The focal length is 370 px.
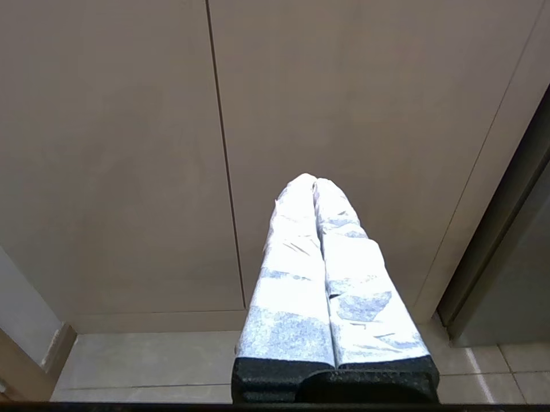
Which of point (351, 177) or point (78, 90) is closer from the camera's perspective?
point (78, 90)

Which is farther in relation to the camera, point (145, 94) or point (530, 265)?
point (530, 265)

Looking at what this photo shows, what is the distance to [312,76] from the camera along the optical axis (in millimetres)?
579

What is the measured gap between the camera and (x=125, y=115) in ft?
2.004

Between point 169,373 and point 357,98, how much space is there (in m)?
0.871

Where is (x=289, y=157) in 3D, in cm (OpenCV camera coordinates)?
(2.5, -9.0, 68.3)

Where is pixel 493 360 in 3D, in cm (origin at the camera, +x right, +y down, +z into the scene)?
(59.8, 42.4, 101.4)

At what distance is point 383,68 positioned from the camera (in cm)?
57.4

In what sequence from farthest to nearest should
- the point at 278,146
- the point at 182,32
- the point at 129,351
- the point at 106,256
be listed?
1. the point at 129,351
2. the point at 106,256
3. the point at 278,146
4. the point at 182,32

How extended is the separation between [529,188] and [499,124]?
0.152 meters

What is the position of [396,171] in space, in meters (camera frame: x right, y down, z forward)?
(0.231, -0.068, 0.715)

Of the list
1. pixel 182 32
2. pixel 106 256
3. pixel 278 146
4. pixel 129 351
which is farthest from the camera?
pixel 129 351

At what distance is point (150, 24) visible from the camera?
0.515 meters

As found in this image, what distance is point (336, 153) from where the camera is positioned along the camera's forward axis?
0.681 meters

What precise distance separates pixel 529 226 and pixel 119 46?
2.530 ft

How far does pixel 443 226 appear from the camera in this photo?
2.710ft

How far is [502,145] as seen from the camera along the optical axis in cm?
68.2

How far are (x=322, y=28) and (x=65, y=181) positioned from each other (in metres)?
0.525

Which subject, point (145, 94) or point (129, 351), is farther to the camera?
point (129, 351)

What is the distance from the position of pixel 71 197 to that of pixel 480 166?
786mm

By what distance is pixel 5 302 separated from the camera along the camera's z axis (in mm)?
838

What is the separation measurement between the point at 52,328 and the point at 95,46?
815mm

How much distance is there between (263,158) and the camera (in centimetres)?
68.5
